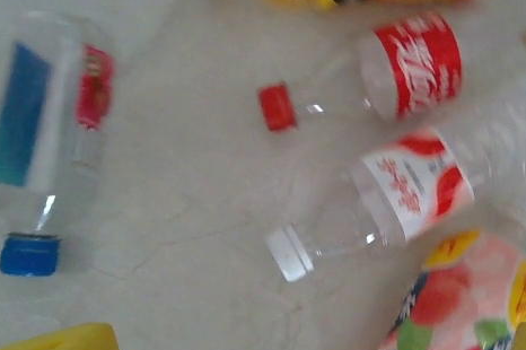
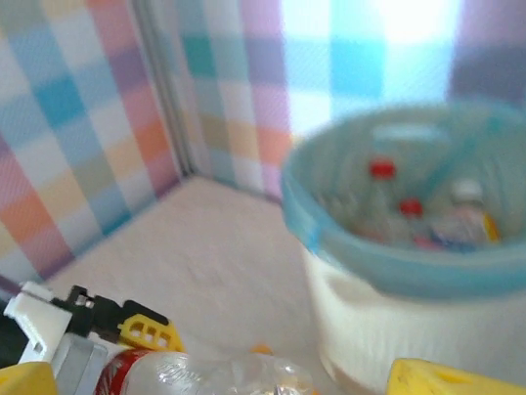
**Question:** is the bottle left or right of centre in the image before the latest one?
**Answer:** Left

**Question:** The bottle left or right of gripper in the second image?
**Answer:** Right

